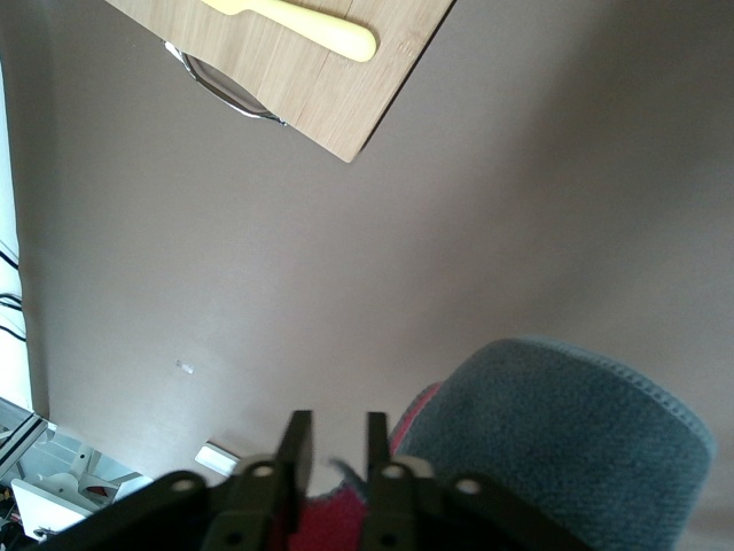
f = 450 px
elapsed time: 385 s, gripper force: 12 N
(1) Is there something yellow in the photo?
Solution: Yes
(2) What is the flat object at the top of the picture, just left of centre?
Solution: A wooden board
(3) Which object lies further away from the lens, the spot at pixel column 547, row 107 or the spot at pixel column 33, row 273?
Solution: The spot at pixel column 33, row 273
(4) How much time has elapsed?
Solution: 385 s
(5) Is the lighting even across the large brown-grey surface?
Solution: No, there are soft shadows on it
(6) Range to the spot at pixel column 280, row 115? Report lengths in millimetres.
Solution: 360 millimetres
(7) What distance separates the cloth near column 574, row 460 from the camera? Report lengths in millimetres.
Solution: 143 millimetres
